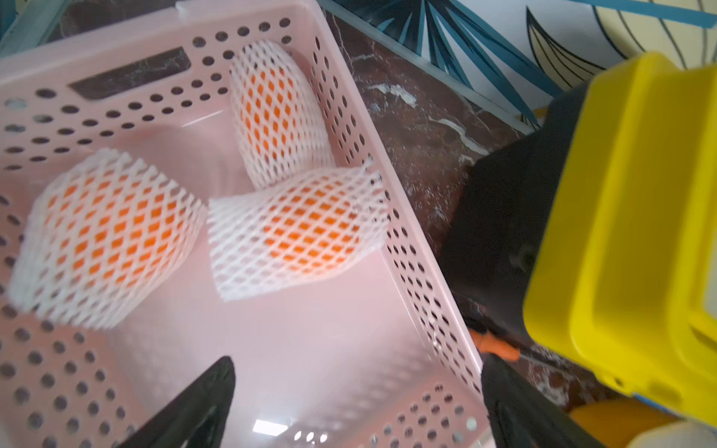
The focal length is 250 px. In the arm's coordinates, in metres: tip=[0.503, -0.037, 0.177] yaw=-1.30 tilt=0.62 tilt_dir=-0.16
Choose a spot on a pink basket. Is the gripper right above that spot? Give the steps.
Pink basket: pixel (357, 370)
Where the gripper would land: (312, 295)
Offset right in the picture ≈ 0.045 m
Offset up in the picture ≈ -0.071 m
Picture right, in the arm's axes = (cos(yaw), sin(yaw)) = (cos(-1.30), sin(-1.30)) = (0.267, -0.964)
Picture up, in the arm's axes = (-sin(yaw), cos(yaw)) = (0.964, 0.267)
Move = offset right × picture right + offset up × picture up = 0.045 × (0.267, -0.964) + (-0.071) × (0.964, 0.267) = (-0.056, -0.062) m
Goal = tip + move = (0.503, -0.037) + (-0.056, -0.062) = (0.447, -0.099) m
Length of the move = √((-0.056)² + (-0.062)²) = 0.084 m
Lined up (within 0.02 m)? 0.084 ≥ 0.02, so no
